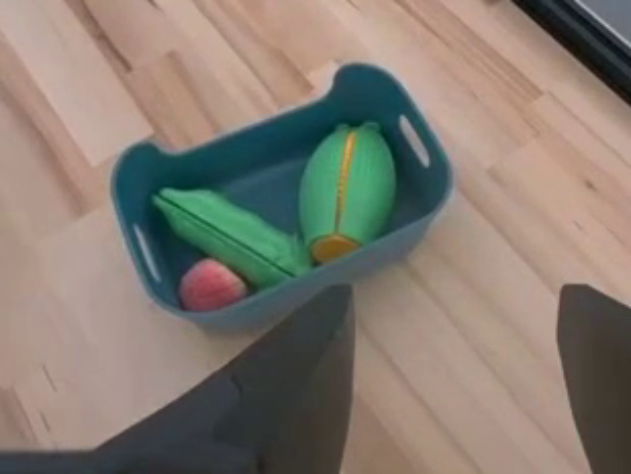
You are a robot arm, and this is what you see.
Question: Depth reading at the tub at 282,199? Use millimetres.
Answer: 387

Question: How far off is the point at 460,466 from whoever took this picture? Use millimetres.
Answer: 323

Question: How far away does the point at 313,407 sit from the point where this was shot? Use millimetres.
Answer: 76

